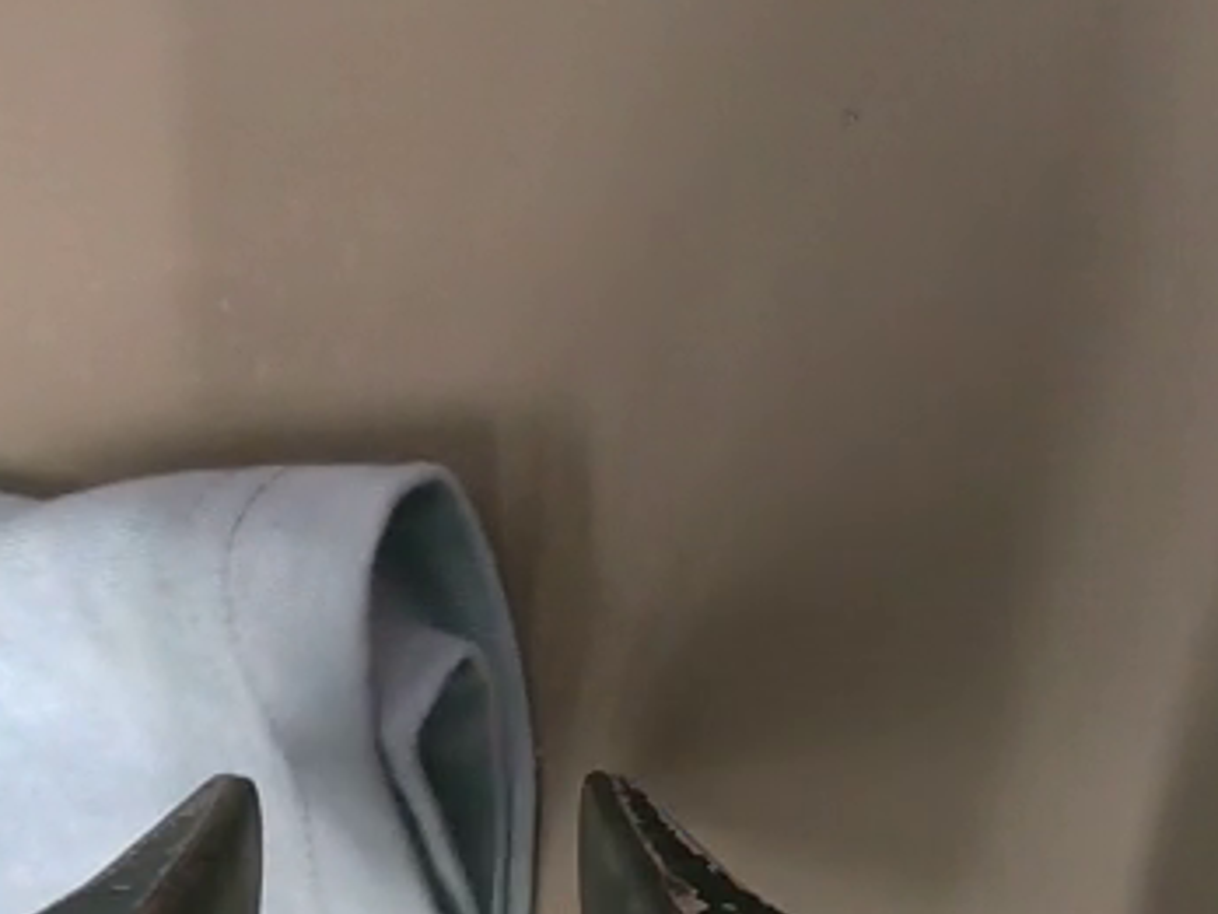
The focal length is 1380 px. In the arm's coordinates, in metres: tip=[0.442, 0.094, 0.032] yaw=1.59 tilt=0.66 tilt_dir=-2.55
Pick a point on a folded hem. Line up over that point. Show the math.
Folded hem: pixel (446, 684)
Spot straight below the gripper: (423, 796)
Gap right in the image: about 0.001 m
Gap up in the image: about 0.013 m
Image right, in the arm's axes = (cos(yaw), sin(yaw)) = (cos(1.59), sin(1.59)) = (-0.019, 1.000)
Image up, in the arm's axes = (-sin(yaw), cos(yaw)) = (-1.000, -0.019)
Move = gap right * image right + gap up * image up = 0.001 * (-0.019, 1.000) + 0.013 * (-1.000, -0.019) = (-0.013, 0.001) m
Goal = tip + move = (0.442, 0.094) + (-0.013, 0.001) = (0.429, 0.095) m
Distance to move = sqrt((-0.013)^2 + 0.001^2) = 0.013 m
Lined up to begin with (within 0.02 m)? 0.013 < 0.02, so yes
